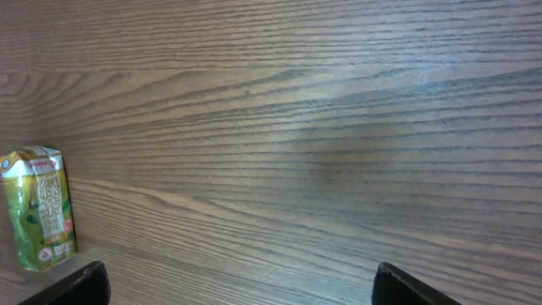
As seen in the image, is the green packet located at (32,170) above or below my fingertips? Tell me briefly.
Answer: The green packet located at (32,170) appears above the fingertips in the image.
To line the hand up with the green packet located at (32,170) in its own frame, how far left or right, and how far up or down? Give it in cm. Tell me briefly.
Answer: You'd move 22.4 cm to the left and 6.6 cm down.
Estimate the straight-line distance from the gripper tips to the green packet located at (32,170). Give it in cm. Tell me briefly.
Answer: 32.1 cm.
